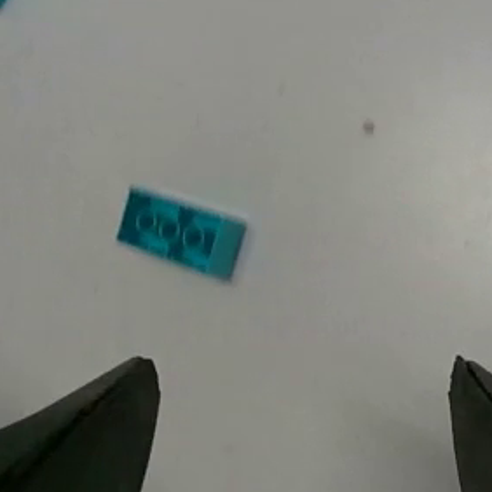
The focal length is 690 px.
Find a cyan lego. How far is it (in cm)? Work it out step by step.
Position in the image: (201, 239)
Opposite edges: (172, 260), (189, 206)
Span in the image = √((189 − 172)² + (260 − 206)²) = 57 px
Physical span ≈ 3.1 cm
Distance = focal length × physical span / span in the image = 690 × 3.1 / 57 = 37.5 cm
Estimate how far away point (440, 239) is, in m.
0.320
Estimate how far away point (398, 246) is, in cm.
32.8
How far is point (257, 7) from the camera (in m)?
0.367
